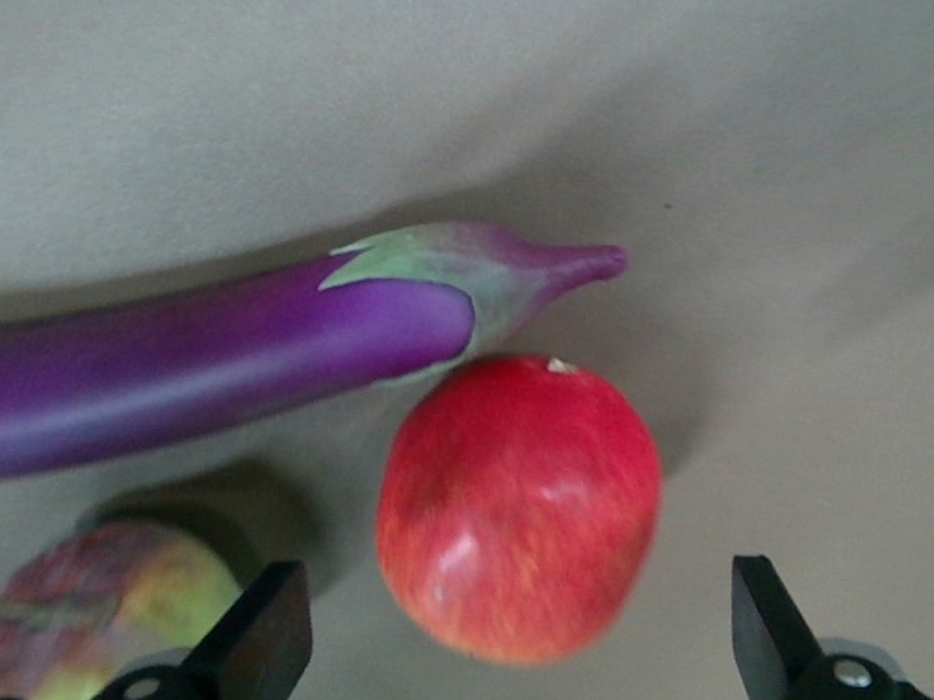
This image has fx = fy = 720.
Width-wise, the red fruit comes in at 70 millimeters.
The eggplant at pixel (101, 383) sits 163 millimeters from the camera.
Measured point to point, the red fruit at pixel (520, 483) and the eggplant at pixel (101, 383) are 99 millimeters apart.
